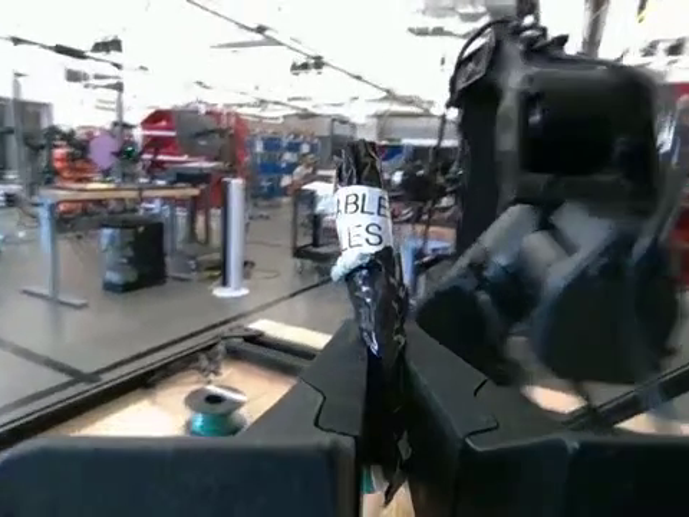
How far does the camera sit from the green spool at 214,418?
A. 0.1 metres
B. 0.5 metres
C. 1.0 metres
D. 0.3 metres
B
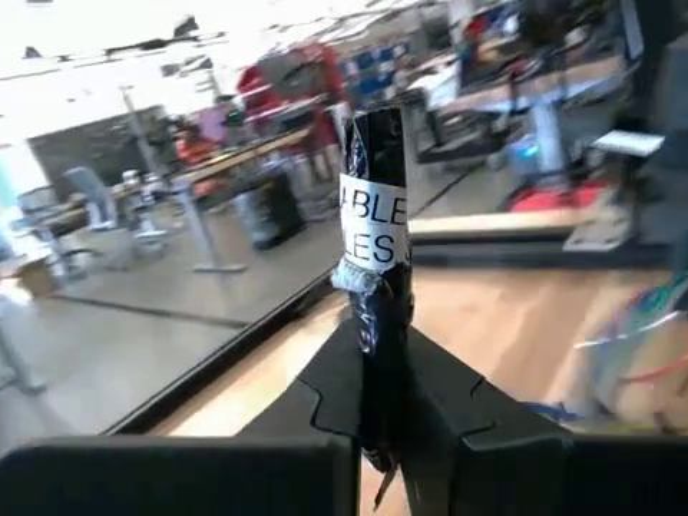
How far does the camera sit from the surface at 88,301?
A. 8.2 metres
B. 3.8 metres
B
